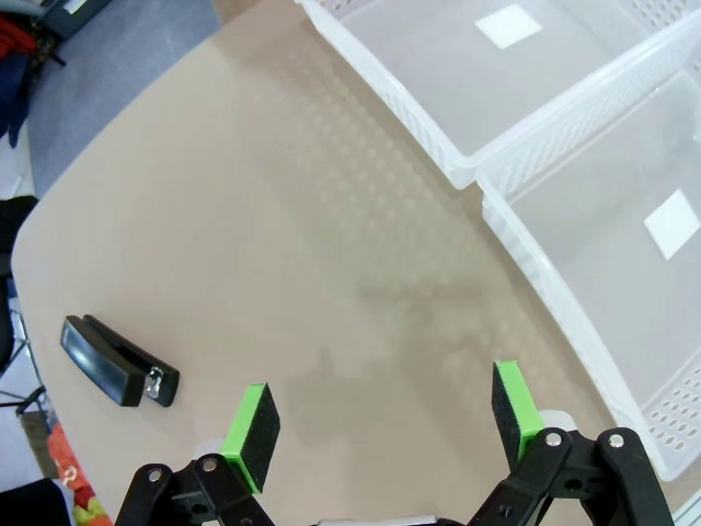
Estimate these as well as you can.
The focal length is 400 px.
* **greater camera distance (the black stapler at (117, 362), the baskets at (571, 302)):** The black stapler.
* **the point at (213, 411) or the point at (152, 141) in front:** The point at (213, 411).
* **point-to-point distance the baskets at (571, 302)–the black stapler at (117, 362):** 11.5 inches.
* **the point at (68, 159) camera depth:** 61.5 inches.
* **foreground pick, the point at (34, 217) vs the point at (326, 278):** The point at (326, 278).
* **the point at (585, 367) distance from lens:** 9.3 inches.
